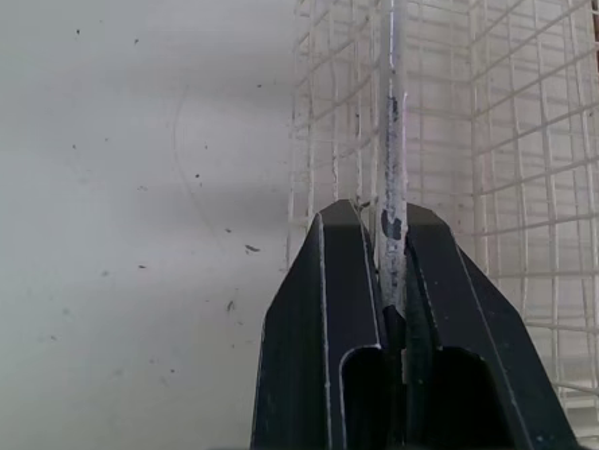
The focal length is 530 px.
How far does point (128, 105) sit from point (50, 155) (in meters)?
0.028

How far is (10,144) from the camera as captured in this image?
15.6 cm

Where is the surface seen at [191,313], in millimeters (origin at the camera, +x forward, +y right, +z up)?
(164, -33, -27)

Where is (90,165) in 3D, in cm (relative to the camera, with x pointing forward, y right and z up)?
(16.2, -6.3, 1.9)

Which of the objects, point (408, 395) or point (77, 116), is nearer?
point (408, 395)

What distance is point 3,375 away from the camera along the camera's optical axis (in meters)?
0.149

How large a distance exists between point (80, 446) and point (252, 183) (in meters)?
0.091

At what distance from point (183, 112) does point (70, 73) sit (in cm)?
3.6

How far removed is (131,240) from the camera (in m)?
0.162

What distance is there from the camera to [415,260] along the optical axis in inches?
2.85

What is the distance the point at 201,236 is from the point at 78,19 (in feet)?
0.259

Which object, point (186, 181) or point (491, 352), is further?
point (186, 181)

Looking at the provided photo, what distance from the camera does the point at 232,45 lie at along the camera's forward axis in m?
0.178

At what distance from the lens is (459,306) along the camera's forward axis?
0.219 feet

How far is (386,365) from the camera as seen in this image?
65 mm

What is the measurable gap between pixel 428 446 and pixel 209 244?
11.4cm

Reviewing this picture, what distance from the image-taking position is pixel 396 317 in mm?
71

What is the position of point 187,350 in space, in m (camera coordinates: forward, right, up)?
(0.162, -0.033, -0.038)

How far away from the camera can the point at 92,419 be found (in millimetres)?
152

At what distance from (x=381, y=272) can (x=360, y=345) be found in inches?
0.52
